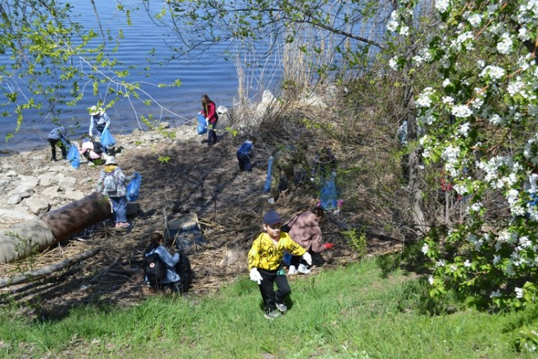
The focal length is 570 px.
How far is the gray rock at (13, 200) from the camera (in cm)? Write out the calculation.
Edges: (7, 203), (21, 196)
True size ≈ 32.7 cm
Apparent size = √((21 - 7)² + (203 - 196)²) = 16 px
Depth = focal length · true size / apparent size = 570 · 32.7 / 16 = 1164.9 cm
